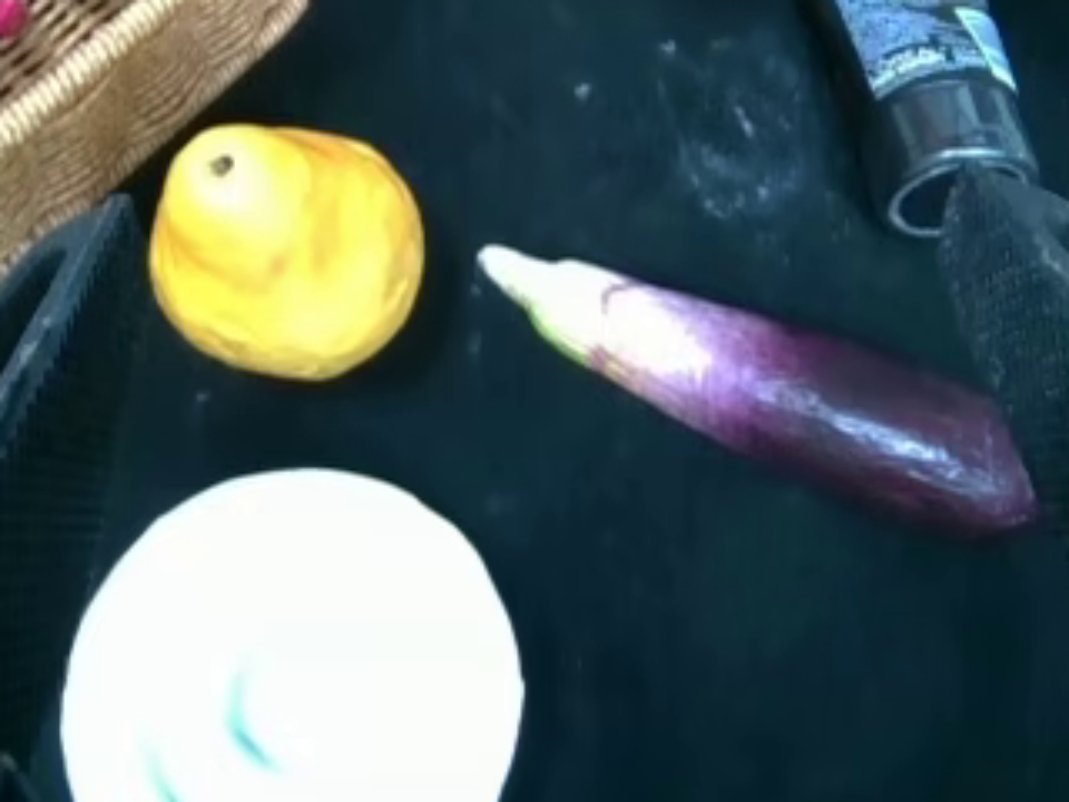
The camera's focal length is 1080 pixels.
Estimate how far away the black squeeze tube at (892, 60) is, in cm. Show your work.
True size ~ 5.3 cm
Edges: (836, 80), (994, 25)
Apparent size = sqrt((994 - 836)**2 + (80 - 25)**2) = 167 px
Depth = focal length * true size / apparent size = 1080 * 5.3 / 167 = 34.3 cm
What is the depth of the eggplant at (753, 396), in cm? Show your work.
True size ~ 3.7 cm
Edges: (733, 449), (781, 324)
Apparent size = sqrt((781 - 733)**2 + (449 - 324)**2) = 134 px
Depth = focal length * true size / apparent size = 1080 * 3.7 / 134 = 29.8 cm
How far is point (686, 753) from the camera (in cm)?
28.9
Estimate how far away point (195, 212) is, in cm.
24.5
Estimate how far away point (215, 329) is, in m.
0.27
